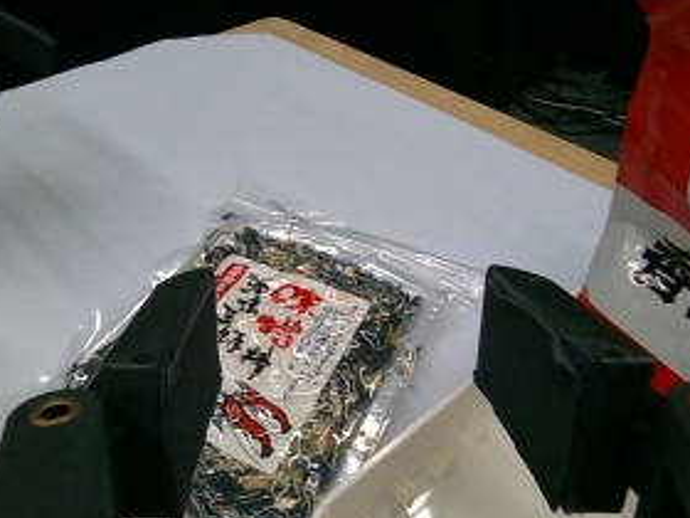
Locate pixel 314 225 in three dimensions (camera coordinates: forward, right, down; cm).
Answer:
(38.7, -2.3, -2.4)

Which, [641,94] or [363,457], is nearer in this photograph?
[641,94]

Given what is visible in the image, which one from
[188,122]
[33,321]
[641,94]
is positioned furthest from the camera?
[188,122]

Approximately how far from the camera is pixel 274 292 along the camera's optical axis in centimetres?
32.3

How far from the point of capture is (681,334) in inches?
9.39

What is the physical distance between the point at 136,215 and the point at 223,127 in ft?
0.458

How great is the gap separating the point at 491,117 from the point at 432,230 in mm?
212

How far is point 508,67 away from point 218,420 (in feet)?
5.761

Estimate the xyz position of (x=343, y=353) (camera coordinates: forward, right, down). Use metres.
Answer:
(0.294, -0.001, 0.052)

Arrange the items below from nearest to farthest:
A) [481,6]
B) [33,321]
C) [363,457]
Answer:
[363,457], [33,321], [481,6]

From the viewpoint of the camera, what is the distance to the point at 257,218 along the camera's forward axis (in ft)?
1.266

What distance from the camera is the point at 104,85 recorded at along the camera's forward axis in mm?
543

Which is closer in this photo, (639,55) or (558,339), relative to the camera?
(558,339)

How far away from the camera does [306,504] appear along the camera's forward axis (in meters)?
0.237

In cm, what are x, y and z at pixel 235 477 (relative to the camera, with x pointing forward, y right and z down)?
(24.1, -5.1, 10.0)

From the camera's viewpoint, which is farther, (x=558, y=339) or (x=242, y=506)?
(x=242, y=506)

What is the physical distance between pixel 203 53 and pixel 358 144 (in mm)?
254

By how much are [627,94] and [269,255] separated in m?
2.109

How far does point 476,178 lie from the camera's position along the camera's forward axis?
0.448 meters

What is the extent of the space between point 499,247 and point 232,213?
0.629ft

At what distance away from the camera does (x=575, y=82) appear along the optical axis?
211.8 cm

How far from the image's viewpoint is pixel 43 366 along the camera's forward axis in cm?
29.3

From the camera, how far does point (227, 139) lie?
0.477 m
